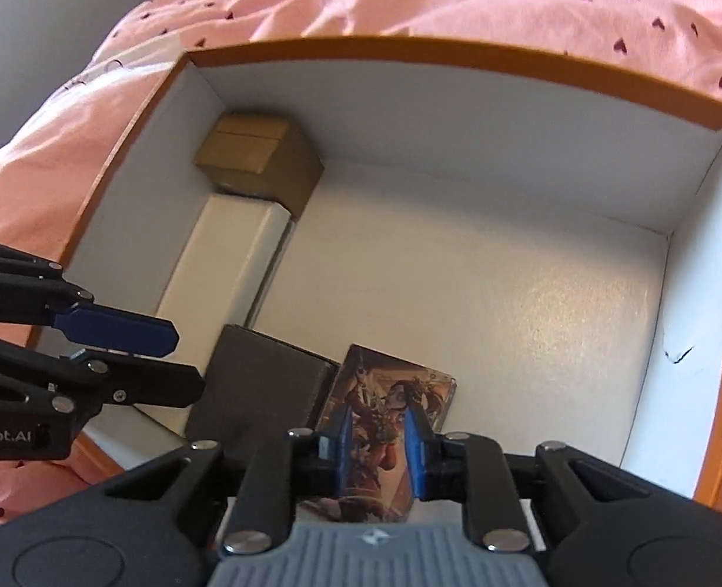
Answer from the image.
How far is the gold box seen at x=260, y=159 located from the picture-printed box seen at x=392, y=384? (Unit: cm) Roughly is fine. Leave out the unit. 15
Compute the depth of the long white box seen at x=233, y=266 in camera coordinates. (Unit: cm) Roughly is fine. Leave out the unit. 27
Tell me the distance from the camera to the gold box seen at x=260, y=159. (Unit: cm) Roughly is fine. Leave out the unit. 25
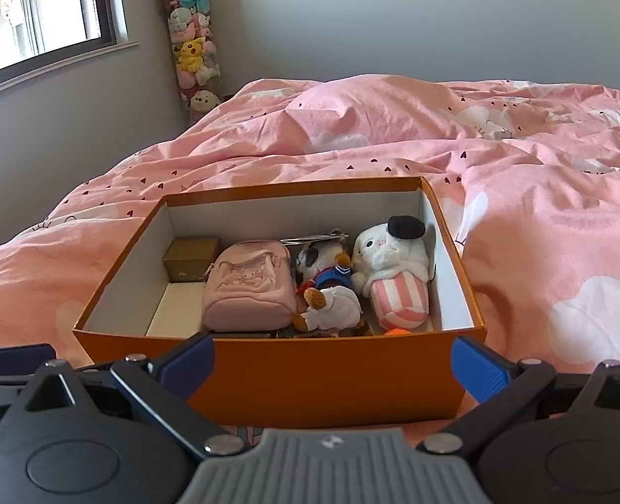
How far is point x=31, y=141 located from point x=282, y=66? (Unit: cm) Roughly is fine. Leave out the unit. 146
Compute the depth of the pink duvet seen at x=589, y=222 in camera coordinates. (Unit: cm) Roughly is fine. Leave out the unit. 30
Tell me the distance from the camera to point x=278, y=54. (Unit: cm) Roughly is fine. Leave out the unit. 199
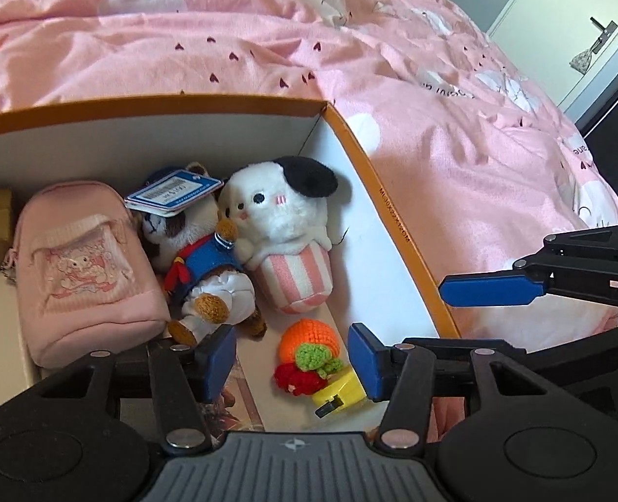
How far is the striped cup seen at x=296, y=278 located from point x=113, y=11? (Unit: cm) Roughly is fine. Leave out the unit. 48
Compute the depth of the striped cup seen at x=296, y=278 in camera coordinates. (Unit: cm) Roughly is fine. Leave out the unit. 25
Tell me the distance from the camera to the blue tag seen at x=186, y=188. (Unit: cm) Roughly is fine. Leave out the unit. 22
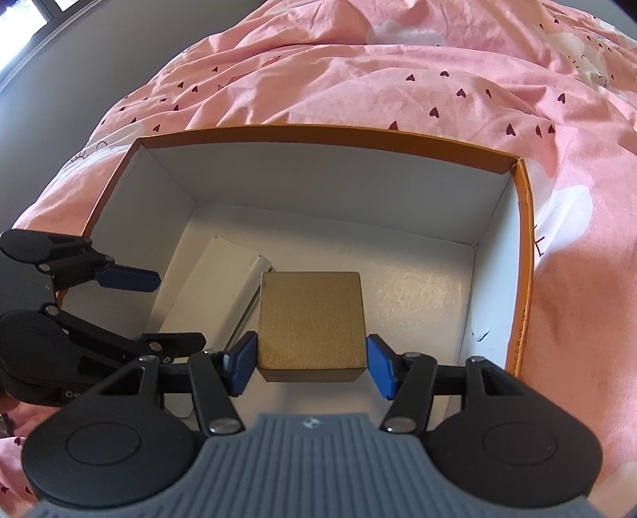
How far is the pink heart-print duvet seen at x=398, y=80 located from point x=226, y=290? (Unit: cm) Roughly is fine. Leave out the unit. 28
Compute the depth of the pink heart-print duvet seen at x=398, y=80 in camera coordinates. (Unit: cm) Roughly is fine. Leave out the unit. 27
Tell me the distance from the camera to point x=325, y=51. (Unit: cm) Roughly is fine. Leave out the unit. 37
